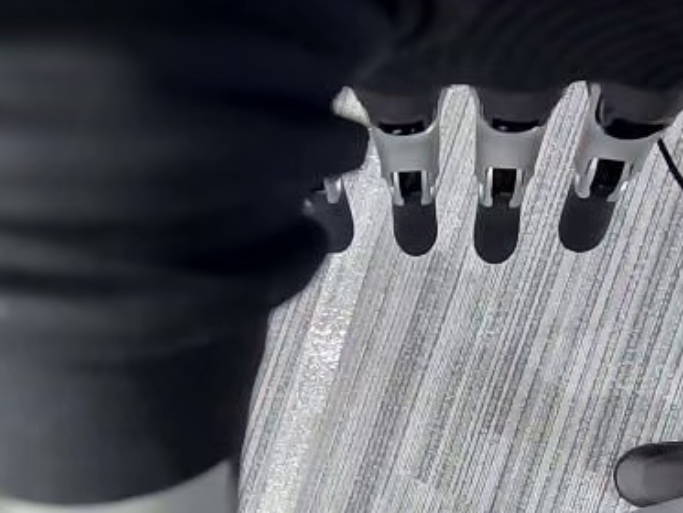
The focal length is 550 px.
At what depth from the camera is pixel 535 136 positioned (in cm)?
14.4

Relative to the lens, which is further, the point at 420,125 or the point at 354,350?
the point at 354,350

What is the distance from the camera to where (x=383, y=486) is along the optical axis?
59.2 centimetres

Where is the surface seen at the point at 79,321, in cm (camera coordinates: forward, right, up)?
(5.4, -2.4, -0.6)

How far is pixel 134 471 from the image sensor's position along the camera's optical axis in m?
0.061

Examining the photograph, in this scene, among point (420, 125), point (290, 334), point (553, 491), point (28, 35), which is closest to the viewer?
point (28, 35)

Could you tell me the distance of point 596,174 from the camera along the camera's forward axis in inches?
5.81

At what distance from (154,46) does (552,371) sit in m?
0.565

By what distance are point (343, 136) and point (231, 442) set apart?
0.040 m

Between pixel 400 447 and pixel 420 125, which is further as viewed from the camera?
pixel 400 447

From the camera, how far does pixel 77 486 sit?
6.0cm

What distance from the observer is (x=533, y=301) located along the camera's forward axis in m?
0.575

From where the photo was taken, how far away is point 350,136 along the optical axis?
6.6 centimetres

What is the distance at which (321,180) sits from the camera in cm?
6.5

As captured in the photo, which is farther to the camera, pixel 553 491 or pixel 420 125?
pixel 553 491

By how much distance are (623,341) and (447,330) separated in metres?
0.185

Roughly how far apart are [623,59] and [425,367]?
1.810 ft

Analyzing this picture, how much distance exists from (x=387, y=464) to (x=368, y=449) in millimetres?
29

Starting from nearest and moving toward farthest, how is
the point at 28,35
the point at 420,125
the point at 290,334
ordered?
the point at 28,35 < the point at 420,125 < the point at 290,334

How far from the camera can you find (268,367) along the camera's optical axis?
0.711 m

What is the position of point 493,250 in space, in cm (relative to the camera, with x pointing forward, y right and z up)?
(18.5, 5.2, 0.2)

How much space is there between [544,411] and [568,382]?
3.9 cm

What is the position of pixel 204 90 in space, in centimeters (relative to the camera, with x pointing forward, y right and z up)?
(5.2, -1.2, 1.4)
